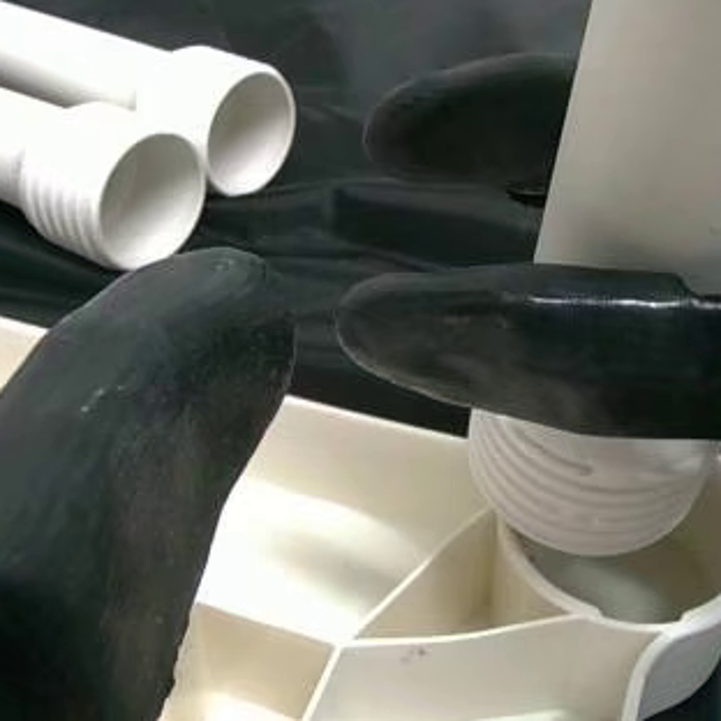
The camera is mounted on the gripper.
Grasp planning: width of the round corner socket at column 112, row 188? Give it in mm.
52mm
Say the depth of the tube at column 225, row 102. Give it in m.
0.297m
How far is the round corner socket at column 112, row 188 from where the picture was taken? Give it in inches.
10.3in
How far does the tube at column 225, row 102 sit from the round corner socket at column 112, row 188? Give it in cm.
5.1cm
